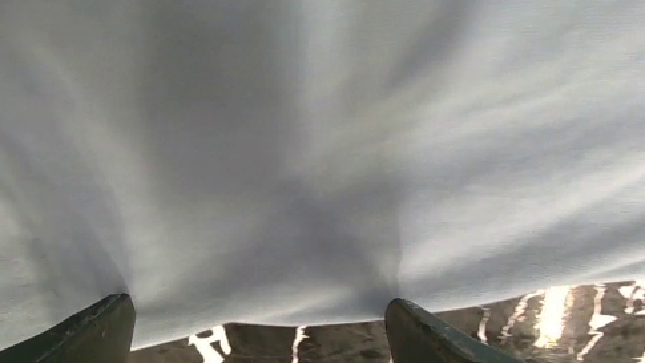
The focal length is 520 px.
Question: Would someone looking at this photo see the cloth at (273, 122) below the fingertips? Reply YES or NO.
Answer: NO

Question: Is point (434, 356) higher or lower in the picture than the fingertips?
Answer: lower

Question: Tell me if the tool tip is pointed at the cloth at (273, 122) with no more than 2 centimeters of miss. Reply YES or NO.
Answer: NO

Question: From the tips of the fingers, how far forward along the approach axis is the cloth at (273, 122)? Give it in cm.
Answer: 2.2

